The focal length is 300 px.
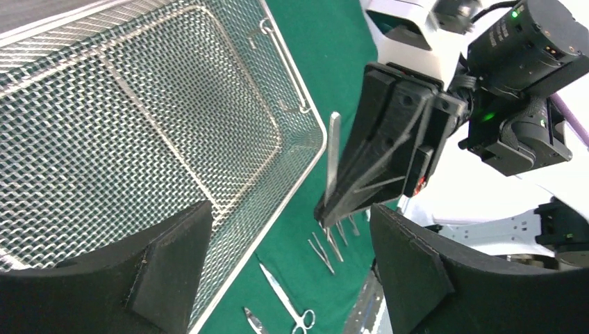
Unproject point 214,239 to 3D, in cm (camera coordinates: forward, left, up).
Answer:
(35.2, 9.3, -8.2)

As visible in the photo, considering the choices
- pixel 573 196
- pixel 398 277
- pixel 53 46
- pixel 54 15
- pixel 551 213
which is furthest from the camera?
pixel 551 213

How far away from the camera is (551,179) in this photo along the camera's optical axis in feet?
0.998

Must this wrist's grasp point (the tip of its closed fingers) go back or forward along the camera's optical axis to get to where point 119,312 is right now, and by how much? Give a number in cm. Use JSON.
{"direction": "back", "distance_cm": 7.8}

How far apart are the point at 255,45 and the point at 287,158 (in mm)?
156

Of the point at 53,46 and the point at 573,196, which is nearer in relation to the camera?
the point at 53,46

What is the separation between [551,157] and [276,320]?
379 mm

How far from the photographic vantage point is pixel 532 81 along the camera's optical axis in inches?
9.07

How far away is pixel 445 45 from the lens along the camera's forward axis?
19.2 cm

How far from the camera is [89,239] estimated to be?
0.258 metres

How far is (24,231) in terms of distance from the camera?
0.741ft

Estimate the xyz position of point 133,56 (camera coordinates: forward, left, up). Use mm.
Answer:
(291, 158, 110)

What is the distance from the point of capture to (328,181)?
0.736 ft

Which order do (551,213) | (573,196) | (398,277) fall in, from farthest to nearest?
(551,213) > (573,196) > (398,277)

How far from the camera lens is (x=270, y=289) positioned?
1.386ft

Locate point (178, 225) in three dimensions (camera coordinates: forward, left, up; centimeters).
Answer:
(10.7, 4.1, -2.0)

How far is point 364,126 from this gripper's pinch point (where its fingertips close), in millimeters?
110

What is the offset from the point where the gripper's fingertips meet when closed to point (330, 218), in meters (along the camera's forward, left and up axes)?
(0.084, -0.031, -0.020)

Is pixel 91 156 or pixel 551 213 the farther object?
pixel 551 213

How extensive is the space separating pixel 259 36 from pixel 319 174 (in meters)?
0.248

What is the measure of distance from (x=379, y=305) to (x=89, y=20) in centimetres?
70.5

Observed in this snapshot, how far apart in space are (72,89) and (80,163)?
63mm

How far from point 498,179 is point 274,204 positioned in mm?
720

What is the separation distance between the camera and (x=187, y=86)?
334mm

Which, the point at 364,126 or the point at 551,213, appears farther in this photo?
the point at 551,213

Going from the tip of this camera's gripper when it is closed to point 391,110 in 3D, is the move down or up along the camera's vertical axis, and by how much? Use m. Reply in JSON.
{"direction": "up", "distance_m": 0.059}

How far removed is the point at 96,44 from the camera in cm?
26.7
